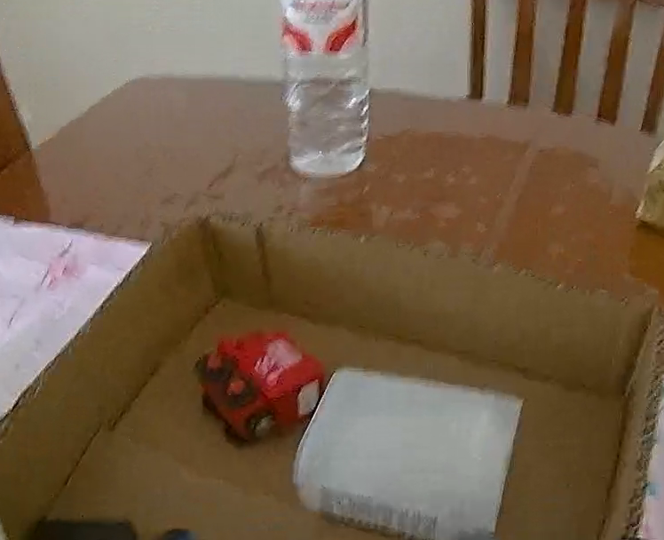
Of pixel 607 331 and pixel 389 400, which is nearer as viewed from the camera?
pixel 389 400

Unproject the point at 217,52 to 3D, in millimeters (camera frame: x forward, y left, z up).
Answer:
(1455, 267, 504)

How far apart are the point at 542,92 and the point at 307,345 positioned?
0.966 meters

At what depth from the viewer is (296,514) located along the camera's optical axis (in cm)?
27.0

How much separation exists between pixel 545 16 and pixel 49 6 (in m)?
1.231

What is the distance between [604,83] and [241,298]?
952 millimetres

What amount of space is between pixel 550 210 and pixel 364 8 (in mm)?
200

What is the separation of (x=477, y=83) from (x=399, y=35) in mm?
200

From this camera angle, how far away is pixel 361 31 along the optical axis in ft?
1.509

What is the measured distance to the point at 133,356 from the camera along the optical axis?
0.331 m

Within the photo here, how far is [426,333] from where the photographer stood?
345 mm

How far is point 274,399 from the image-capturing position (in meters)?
0.296

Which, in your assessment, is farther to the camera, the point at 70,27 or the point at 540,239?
the point at 70,27

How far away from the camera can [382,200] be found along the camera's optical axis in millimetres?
492

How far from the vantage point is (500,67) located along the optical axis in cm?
117.5

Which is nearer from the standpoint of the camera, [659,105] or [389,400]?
[389,400]

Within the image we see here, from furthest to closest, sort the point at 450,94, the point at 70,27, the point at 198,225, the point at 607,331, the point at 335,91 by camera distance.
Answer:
the point at 70,27, the point at 450,94, the point at 335,91, the point at 198,225, the point at 607,331

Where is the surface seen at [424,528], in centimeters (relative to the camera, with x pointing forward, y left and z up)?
(24.3, -3.5, -10.0)

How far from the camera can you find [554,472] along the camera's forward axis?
0.283m

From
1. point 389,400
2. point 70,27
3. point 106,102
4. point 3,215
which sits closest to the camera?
point 389,400

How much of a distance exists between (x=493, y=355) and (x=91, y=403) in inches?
8.08

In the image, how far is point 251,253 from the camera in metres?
0.364

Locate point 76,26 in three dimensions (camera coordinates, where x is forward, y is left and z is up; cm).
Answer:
(155.0, 66.4, 64.9)
